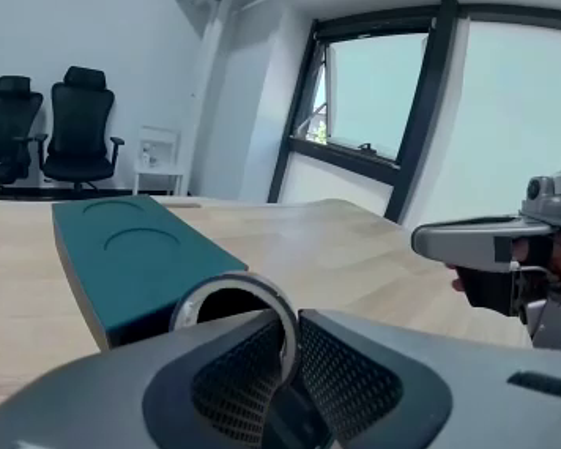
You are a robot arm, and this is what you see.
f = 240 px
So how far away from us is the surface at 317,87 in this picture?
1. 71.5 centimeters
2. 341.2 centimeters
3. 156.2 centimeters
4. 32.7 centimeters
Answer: 3
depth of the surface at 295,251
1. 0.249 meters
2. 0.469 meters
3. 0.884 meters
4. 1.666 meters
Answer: 2
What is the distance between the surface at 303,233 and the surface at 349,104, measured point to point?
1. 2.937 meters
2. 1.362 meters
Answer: 2
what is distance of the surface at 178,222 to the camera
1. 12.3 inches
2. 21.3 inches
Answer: 1
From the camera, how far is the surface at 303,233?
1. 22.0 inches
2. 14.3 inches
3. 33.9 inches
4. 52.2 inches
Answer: 1
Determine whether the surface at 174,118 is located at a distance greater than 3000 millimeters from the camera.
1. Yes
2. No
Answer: 2
